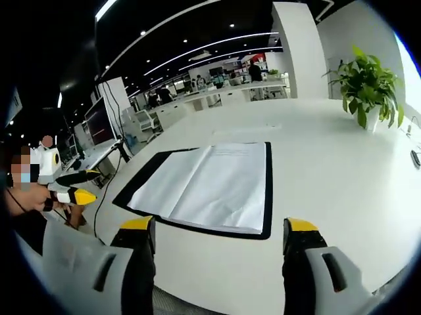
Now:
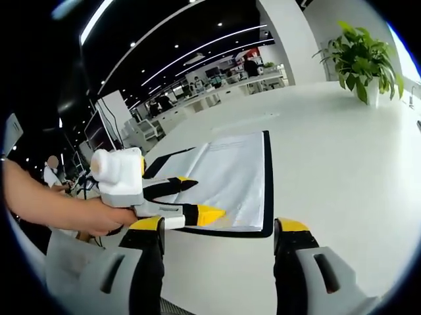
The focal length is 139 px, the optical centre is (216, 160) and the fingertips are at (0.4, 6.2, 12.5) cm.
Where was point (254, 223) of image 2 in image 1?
[255, 226]
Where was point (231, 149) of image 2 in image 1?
[235, 156]
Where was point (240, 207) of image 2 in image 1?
[242, 211]
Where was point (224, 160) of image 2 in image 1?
[228, 166]
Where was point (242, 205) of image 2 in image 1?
[244, 209]
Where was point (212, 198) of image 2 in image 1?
[214, 200]
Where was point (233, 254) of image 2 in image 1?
[234, 251]
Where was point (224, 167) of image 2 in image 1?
[228, 173]
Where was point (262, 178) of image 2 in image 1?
[263, 186]
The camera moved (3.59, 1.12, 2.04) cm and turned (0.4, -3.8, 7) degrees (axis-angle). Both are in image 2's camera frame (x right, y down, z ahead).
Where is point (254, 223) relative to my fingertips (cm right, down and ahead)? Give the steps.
In image 1: (255, 226)
Lens distortion: too large to triangulate
Depth by eye ≈ 17.4 cm
Right of the camera ≈ 5.4 cm
Down from the camera ≈ 8.8 cm
From the fingertips = (right, down, depth) − fingertips = (5.4, 8.8, 17.4) − (0.4, 6.2, 12.5) = (5.0, 2.6, 4.9) cm
Would closing now pinch that exact spot? no
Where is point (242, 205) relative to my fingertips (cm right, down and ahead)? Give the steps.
In image 1: (244, 209)
Lens distortion: too large to triangulate
Depth by eye ≈ 20.5 cm
Right of the camera ≈ 4.1 cm
Down from the camera ≈ 7.0 cm
From the fingertips = (right, down, depth) − fingertips = (4.1, 7.0, 20.5) − (0.4, 6.2, 12.5) = (3.7, 0.8, 8.0) cm
Would closing now pinch that exact spot? no
